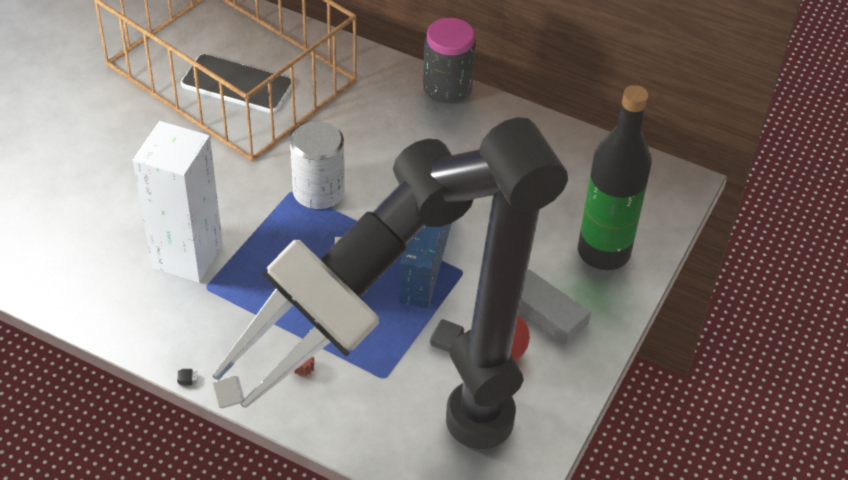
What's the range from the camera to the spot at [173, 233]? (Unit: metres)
1.86 m

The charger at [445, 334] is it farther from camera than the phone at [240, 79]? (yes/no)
no

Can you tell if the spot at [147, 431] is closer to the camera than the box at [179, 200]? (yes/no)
no

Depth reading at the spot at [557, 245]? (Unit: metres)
1.99 m

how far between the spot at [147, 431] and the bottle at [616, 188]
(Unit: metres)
1.13 m

